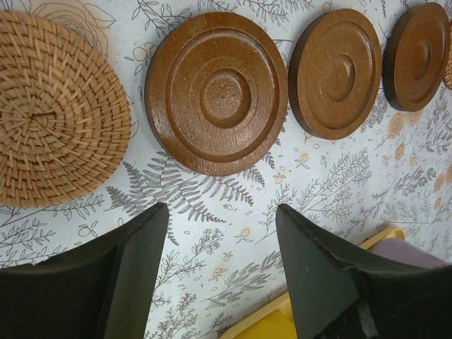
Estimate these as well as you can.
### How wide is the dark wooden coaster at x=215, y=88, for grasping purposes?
Close to 0.107 m.

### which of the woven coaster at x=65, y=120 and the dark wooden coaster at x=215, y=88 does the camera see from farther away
The dark wooden coaster is more distant.

